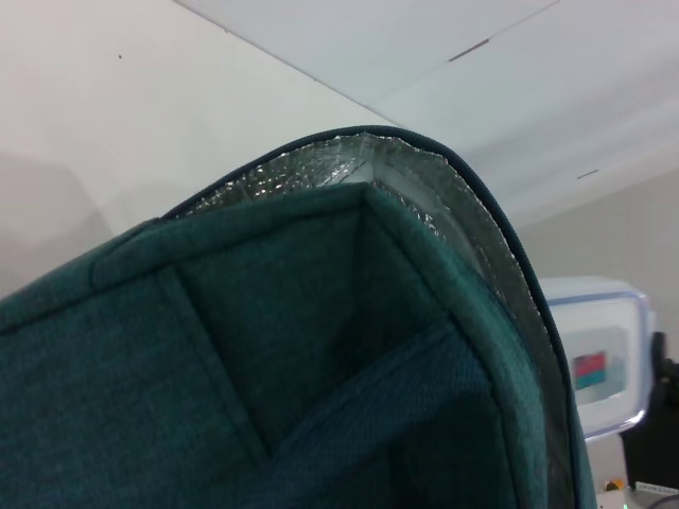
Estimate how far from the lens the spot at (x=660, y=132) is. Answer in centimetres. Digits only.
113.2

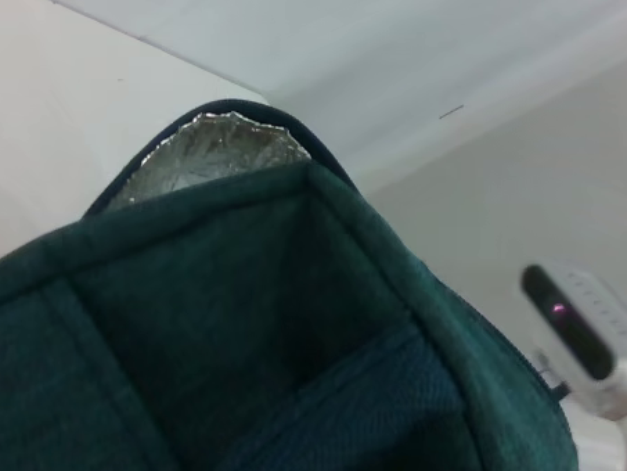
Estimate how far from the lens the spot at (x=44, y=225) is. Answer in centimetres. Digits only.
41.4

